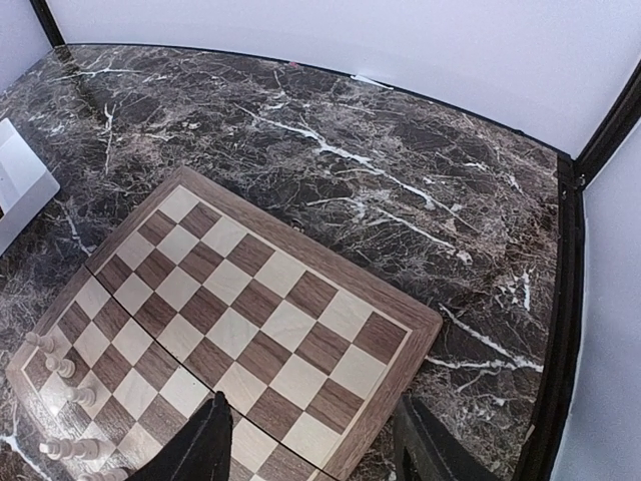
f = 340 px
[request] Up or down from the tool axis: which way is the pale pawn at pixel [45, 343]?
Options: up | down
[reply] down
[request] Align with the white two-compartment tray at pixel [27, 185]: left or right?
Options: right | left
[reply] left
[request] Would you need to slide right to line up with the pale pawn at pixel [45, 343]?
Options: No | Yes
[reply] No
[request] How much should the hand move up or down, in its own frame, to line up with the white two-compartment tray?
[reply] 0.4 in up
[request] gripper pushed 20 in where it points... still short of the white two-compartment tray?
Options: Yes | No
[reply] No
